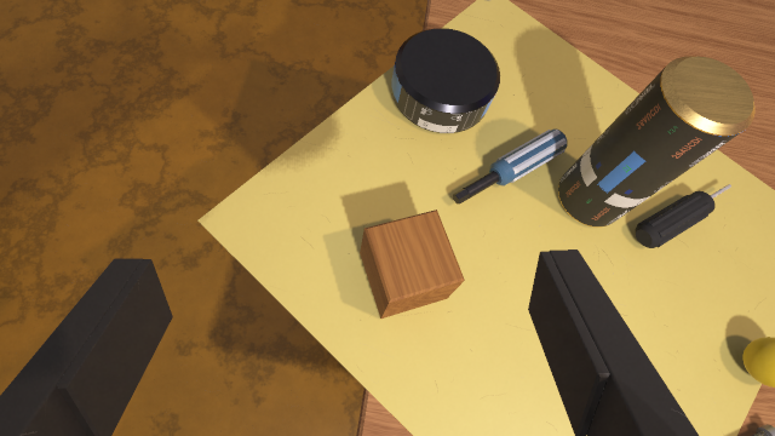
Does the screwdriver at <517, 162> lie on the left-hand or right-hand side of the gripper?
right
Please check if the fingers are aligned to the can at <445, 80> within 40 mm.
No.
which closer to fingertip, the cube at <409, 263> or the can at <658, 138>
cube
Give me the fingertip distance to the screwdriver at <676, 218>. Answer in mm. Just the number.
324
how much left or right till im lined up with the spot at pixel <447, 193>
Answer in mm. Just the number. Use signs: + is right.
+59
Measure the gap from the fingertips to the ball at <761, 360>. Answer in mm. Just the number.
330
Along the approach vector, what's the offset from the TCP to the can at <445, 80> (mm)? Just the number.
268
